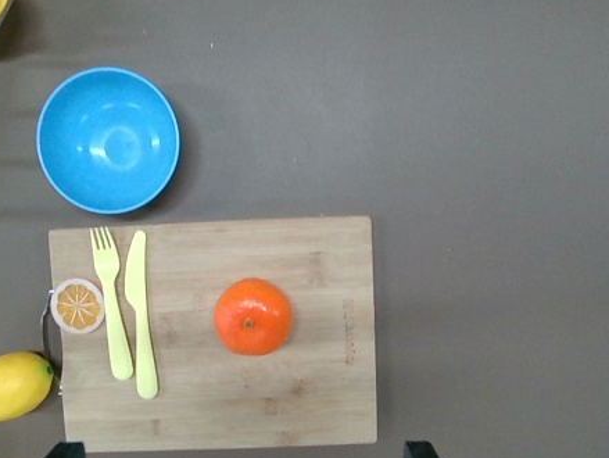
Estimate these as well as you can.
Distance, the surface at (x=484, y=96) to the surface at (x=538, y=361)? Roughly is fine.

28 centimetres

Depth estimate for the surface at (x=489, y=268), please. Roughly is fine.

56 centimetres

Camera distance of the surface at (x=468, y=400)? Roughly is fine.

57 centimetres

Would you say the surface at (x=538, y=361) lies more than 25 centimetres from where the camera is? Write 1 for yes and 0 for no.

1

Guess how far the surface at (x=86, y=358) is from the lens. Roughly is fine.

54 centimetres

Could you estimate how far the surface at (x=454, y=397) is from the camera? Roughly is fine.

57 centimetres

Say the depth of the surface at (x=17, y=412). Roughly is fine.

52 centimetres

At what distance from the camera does the surface at (x=484, y=96) appear? Roughly is fine.

56 centimetres

